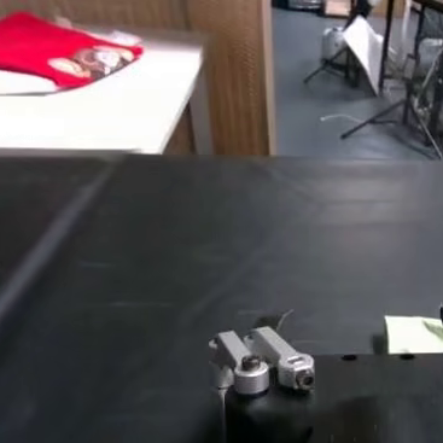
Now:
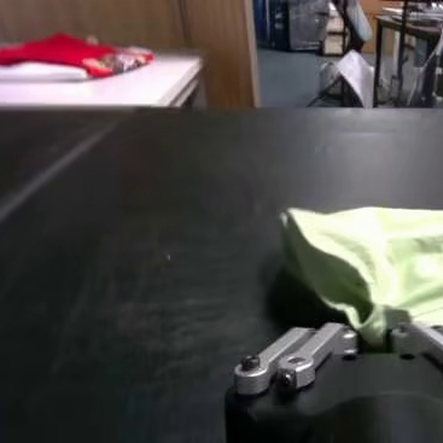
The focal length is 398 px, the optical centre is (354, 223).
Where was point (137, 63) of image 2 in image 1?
[122, 62]
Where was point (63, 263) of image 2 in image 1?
out of view
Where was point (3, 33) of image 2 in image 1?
out of view
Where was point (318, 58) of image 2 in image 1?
[319, 20]
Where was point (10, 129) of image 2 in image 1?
out of view
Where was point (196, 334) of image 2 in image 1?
out of view
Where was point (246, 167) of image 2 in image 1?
[298, 311]
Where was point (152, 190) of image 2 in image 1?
[155, 387]
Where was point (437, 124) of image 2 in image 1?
out of view
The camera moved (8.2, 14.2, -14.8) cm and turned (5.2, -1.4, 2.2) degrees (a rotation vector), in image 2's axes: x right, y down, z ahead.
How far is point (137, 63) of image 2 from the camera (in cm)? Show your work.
Same point in image 1: (122, 62)
Lens distortion: small
Without the rotation = (122, 62) rotated by (-5.2, 1.4, -2.2) degrees = (137, 113)
Shift in y = 113 − 63 = 50 px
Pixels from centre = 113 − 223 = -110 px
Depth = (focal length × move down − pixels from centre × move ahead) / shift = (398 × 14.2 − (-110) × (-14.8)) / 50 = (5651.6 − 1628) / 50 = 4023.6 / 50 = 80.5 cm
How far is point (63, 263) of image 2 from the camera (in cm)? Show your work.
Same point in image 1: out of view, so can't triangulate
Depth ≈ 26.0 cm
